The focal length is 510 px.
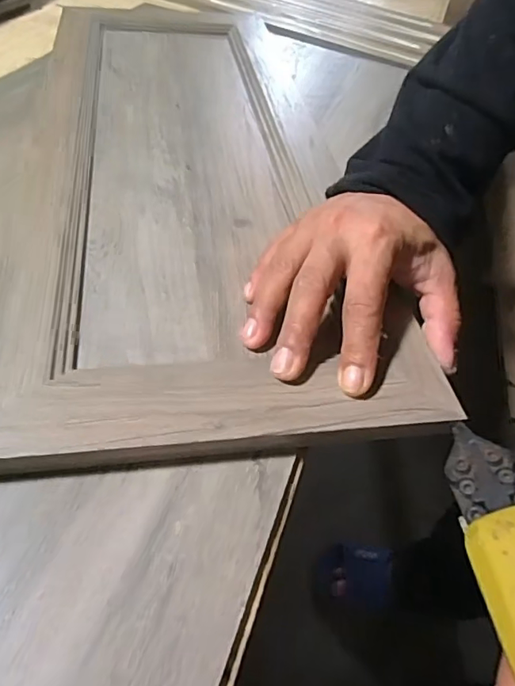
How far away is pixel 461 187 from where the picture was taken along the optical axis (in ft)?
0.976

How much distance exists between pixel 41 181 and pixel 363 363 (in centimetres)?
23.6

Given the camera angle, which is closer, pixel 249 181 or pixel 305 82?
pixel 249 181

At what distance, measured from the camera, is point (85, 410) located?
0.766 ft

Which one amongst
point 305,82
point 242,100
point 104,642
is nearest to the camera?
point 104,642

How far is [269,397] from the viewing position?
0.252 metres

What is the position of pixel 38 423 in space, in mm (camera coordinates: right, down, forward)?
(-97, 32, 226)

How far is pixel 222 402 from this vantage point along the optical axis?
0.247 m

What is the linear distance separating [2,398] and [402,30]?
672 millimetres

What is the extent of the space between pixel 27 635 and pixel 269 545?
0.097 metres

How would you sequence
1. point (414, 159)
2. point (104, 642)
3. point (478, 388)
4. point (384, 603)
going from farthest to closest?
point (478, 388) > point (384, 603) > point (414, 159) > point (104, 642)

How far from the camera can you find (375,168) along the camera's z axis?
0.305 metres

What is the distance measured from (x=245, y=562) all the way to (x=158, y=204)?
0.222 metres

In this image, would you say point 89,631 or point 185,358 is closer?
point 89,631

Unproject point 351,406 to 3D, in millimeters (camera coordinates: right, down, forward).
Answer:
(44, 26, 256)

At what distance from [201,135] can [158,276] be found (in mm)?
165

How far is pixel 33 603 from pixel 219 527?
0.245 ft

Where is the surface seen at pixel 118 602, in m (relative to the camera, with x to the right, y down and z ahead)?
(-0.054, 0.094, 0.207)

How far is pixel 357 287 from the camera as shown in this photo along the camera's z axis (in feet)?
0.853

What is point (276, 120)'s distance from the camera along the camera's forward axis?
0.422 metres

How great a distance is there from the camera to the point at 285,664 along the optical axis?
2.991ft

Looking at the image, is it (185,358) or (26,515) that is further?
(185,358)

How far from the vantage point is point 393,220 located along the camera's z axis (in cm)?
27.5
